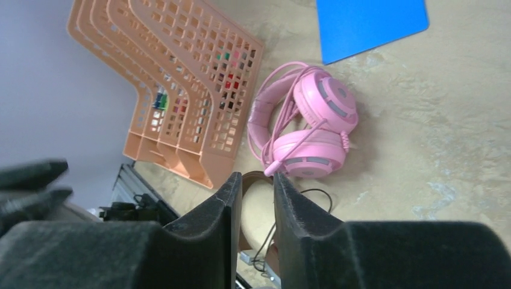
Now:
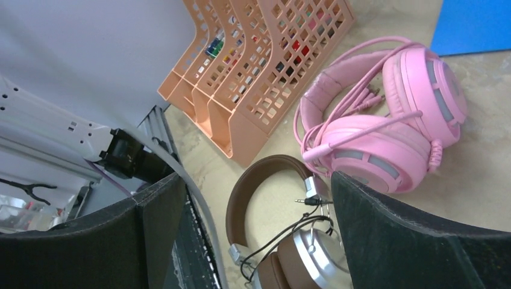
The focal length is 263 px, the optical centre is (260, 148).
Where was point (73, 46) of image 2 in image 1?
[26, 143]
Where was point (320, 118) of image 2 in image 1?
[268, 133]
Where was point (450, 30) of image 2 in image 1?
[330, 42]
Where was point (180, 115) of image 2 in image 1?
[150, 166]
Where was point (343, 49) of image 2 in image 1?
[264, 72]
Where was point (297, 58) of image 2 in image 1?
[233, 93]
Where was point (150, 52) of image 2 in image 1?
[99, 120]
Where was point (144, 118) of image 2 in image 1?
[116, 178]
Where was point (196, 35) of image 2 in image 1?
[138, 94]
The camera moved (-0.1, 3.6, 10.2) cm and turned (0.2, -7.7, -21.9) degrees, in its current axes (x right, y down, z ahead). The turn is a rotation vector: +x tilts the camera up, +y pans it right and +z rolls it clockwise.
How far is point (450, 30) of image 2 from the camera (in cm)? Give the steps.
Same point in image 1: (330, 42)
Lens distortion: small
Corrected for the turn = (330, 42) rotated by (-0.2, 7.7, 21.9) degrees = (406, 80)
Parallax in y = 80 - 30 = 50 px
Pixels from centre = 80 - 148 = -68 px
Depth = (focal length * move down - pixels from centre * move ahead) / parallax = (263 * 3.6 - (-68) * 10.2) / 50 = (946.8 - (-693.6)) / 50 = 1640.4 / 50 = 32.8 cm
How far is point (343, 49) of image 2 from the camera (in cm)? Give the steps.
Same point in image 1: (264, 72)
Lens distortion: small
Corrected for the turn = (264, 72) rotated by (-0.2, 7.7, 21.9) degrees = (327, 85)
Parallax in y = 85 - 49 = 36 px
Pixels from centre = 85 - 148 = -63 px
Depth = (focal length * move down - pixels from centre * move ahead) / parallax = (263 * 3.6 - (-63) * 10.2) / 36 = (946.8 - (-642.6)) / 36 = 1589.4 / 36 = 44.2 cm
